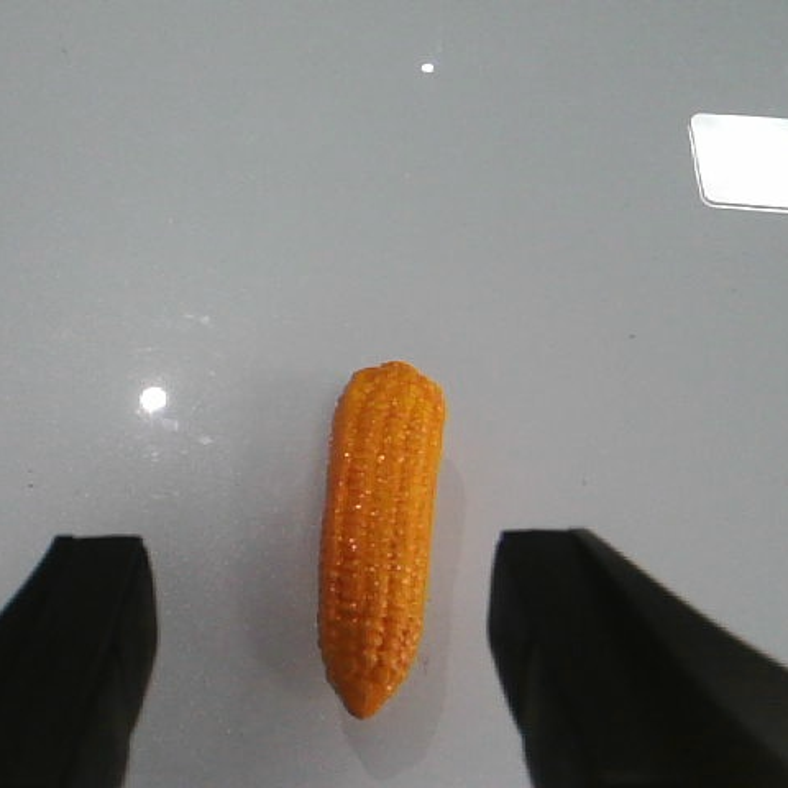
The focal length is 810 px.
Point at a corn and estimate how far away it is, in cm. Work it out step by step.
Pixel: (386, 434)
Opposite edges: (358, 716), (394, 361)
Apparent span = √((394 - 358)² + (716 - 361)²) = 357 px
True span ≈ 13.5 cm
Distance = focal length × true span / apparent span = 810 × 13.5 / 357 = 30.6 cm
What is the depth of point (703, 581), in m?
0.33
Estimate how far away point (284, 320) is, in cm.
39.5
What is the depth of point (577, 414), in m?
0.37
